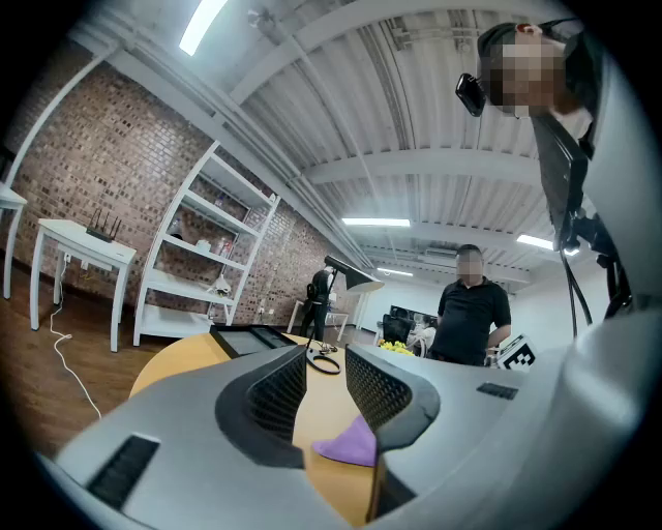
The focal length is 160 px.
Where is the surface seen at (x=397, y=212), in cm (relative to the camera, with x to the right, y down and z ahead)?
(137.0, -104.6, 299.6)

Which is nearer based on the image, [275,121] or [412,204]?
[275,121]

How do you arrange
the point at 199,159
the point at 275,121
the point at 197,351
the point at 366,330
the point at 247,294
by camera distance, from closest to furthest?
1. the point at 197,351
2. the point at 199,159
3. the point at 275,121
4. the point at 247,294
5. the point at 366,330

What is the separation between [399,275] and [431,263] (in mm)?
1437

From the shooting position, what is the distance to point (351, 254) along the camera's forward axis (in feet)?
16.430

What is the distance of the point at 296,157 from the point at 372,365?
3.056 meters

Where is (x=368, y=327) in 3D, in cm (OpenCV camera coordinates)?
(131.0, 223.8, 514.3)

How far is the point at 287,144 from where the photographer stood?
2119 millimetres

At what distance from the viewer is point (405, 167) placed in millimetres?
1627

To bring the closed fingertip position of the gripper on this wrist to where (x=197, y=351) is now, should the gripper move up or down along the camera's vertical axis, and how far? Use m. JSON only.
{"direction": "down", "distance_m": 0.214}

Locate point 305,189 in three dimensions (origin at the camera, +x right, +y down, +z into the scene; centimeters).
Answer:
(-45.0, -130.2, 259.9)

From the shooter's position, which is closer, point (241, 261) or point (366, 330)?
point (241, 261)

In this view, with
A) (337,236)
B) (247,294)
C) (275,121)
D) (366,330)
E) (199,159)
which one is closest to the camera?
(199,159)

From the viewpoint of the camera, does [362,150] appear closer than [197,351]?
No

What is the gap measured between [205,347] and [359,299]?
18.545 ft

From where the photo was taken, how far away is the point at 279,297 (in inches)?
117.46

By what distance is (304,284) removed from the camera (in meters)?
3.543

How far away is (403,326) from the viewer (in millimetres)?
1928

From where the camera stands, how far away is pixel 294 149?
7.243 feet

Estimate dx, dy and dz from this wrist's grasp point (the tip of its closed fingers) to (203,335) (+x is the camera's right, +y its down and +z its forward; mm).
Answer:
(-474, 212, 337)

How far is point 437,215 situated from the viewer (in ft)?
8.647

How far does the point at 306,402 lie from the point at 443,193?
2949mm

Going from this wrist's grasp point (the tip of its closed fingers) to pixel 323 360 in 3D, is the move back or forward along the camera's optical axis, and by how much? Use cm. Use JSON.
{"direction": "forward", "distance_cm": 53.9}

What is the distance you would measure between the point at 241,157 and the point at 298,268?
2.305 m

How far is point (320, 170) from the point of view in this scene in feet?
7.760

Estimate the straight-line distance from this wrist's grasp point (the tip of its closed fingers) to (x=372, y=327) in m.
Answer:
5.594

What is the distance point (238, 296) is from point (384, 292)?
467.6 cm
